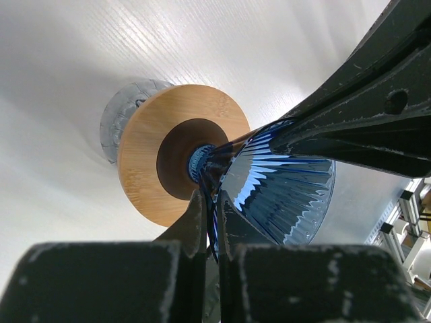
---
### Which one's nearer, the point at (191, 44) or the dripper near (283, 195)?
the dripper near (283, 195)

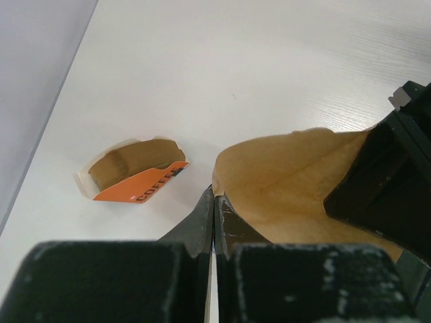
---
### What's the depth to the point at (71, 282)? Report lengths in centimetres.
3.2 centimetres

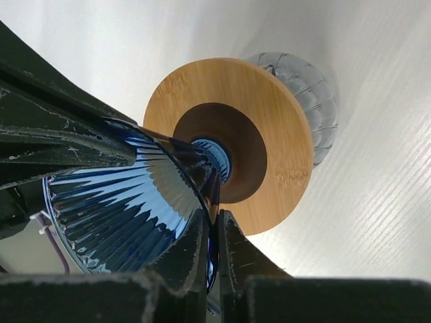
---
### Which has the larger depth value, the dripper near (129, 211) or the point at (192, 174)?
the dripper near (129, 211)

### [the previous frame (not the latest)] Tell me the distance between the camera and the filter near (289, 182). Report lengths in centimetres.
16.4 centimetres

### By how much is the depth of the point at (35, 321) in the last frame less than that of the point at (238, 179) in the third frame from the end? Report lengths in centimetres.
16.3 centimetres

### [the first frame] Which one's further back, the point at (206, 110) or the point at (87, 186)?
the point at (87, 186)

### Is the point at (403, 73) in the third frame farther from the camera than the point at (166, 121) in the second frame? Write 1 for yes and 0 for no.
0

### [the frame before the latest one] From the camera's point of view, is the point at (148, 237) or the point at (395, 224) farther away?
the point at (148, 237)

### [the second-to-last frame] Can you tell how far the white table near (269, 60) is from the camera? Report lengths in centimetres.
47.7 centimetres

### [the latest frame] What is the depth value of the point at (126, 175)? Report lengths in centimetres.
18.5 centimetres

